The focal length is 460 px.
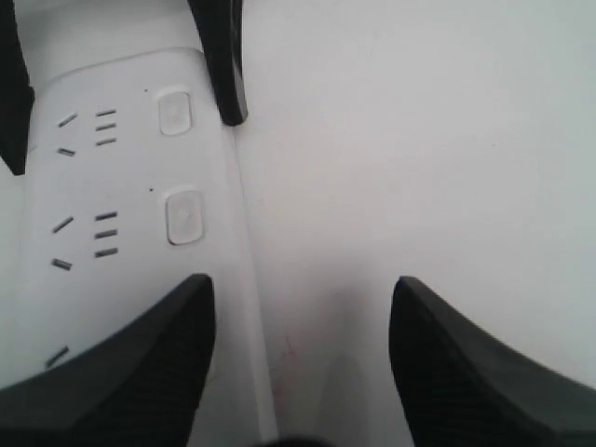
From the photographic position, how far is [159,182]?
6.06 inches

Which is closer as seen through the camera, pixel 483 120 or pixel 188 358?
pixel 188 358

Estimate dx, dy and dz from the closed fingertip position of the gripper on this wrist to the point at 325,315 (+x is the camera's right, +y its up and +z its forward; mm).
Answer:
(8, -5, 38)

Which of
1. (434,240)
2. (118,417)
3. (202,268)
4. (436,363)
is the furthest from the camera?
(434,240)

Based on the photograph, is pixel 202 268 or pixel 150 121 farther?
pixel 150 121

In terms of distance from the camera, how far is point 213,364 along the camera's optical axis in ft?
0.425

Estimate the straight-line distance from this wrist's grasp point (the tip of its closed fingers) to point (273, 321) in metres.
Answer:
0.041

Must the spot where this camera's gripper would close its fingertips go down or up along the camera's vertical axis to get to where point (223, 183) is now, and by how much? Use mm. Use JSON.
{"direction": "up", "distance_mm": 40}

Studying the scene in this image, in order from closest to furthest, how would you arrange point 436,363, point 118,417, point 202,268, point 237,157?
1. point 118,417
2. point 436,363
3. point 202,268
4. point 237,157

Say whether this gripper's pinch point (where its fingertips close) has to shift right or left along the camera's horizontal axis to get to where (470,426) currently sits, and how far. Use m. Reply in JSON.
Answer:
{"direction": "right", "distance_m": 0.025}

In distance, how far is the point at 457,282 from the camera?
0.516 feet

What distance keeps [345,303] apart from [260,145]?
0.239ft

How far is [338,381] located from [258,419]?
34mm

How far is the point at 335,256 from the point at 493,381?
0.323 feet

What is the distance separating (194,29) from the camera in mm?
219

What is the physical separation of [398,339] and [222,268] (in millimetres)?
57

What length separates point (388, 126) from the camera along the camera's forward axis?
18.5 cm

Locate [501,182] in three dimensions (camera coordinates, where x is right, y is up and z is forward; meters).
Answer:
(0.075, 0.008, 0.169)

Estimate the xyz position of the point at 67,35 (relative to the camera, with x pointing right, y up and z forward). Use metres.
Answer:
(-0.112, 0.082, 0.227)

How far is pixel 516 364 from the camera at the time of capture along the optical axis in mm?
75

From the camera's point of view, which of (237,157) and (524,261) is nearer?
(524,261)

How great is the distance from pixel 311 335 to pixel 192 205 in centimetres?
5.9

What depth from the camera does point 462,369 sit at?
75 mm

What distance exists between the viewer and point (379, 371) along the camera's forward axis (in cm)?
14.9

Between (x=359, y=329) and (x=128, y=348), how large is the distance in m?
0.093

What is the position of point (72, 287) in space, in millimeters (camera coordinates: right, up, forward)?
(-69, -26, 142)

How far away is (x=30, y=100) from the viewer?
0.576 feet
